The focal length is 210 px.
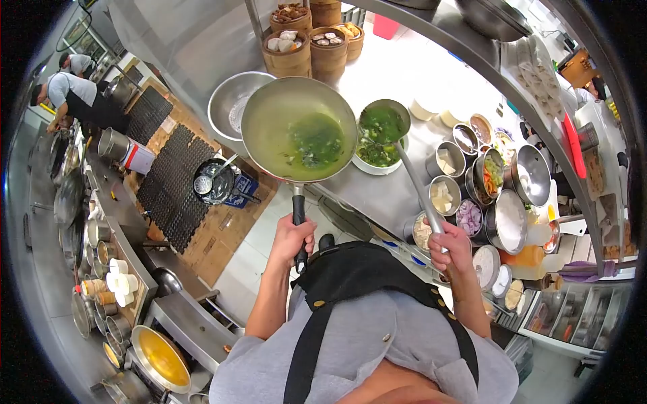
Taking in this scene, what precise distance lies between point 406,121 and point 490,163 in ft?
1.11

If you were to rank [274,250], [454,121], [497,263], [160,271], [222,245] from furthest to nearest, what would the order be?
[222,245] → [160,271] → [454,121] → [497,263] → [274,250]

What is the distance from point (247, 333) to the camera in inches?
13.27

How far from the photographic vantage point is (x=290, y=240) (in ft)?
1.20

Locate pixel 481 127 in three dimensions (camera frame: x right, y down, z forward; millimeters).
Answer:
(613, -270, 615)

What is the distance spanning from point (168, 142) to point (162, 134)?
0.21 metres

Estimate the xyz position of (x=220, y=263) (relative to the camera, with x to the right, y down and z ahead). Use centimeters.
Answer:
(-78.0, 50.2, 136.9)

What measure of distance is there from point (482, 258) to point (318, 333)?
641 millimetres

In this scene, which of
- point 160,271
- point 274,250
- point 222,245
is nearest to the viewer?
point 274,250

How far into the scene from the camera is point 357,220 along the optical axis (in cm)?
103.9

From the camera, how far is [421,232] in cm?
54.7

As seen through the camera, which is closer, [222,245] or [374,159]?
[374,159]

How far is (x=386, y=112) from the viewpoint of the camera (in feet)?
1.63

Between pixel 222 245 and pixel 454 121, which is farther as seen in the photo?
pixel 222 245

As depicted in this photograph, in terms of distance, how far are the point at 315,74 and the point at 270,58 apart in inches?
8.03

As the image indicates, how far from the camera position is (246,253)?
1352mm

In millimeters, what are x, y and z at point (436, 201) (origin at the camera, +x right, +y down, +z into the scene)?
(356, 17, 599)

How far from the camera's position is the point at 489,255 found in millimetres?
533

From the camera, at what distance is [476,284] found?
294 mm

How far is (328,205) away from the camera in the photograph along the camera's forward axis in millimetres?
1081

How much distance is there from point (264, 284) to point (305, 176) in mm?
270

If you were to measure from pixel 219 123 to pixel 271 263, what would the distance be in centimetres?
47.6

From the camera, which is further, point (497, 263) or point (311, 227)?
point (497, 263)
